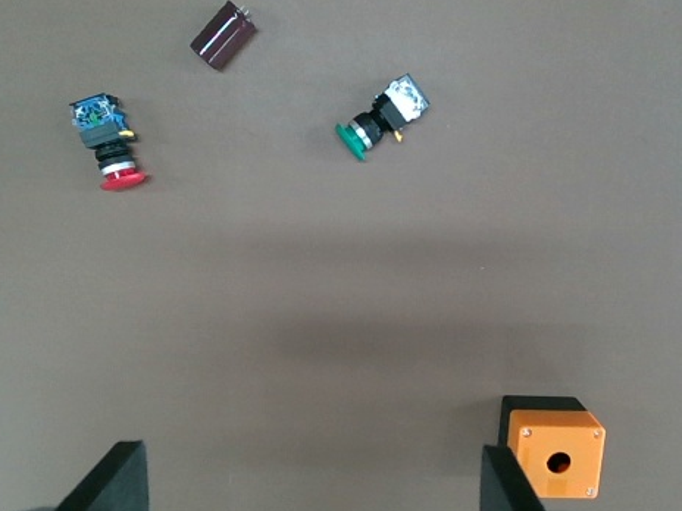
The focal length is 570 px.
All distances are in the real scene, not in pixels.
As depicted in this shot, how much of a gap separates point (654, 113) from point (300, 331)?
383 millimetres

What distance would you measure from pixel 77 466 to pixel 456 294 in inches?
16.64

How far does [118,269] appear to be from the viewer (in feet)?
1.785

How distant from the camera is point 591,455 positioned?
0.508 metres

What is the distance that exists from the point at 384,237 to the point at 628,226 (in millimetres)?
229

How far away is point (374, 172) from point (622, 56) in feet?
0.796

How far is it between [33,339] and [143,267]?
5.30 inches

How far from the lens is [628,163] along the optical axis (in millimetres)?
512

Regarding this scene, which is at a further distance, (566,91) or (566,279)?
(566,279)

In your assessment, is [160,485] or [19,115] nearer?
[19,115]

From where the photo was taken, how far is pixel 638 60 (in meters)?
0.493

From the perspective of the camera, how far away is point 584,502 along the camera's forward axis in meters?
0.583

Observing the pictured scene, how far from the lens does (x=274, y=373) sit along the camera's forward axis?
0.562 meters

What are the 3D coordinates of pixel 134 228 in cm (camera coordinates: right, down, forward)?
(-19.3, -2.5, 53.5)

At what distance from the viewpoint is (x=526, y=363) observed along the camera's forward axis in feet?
1.817

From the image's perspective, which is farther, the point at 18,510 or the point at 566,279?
the point at 18,510

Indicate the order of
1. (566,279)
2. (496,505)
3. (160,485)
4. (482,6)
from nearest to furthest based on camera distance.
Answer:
(496,505) < (482,6) < (566,279) < (160,485)

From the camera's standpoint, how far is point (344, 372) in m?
0.560

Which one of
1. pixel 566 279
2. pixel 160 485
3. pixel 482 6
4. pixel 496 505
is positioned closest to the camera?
pixel 496 505

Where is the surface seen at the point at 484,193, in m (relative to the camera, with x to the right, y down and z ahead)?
(0.132, -0.058, 0.520)

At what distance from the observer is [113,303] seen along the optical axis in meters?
0.551

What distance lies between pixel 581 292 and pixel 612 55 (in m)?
0.219

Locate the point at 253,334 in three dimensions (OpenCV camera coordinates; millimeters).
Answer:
(-84, 76, 554)
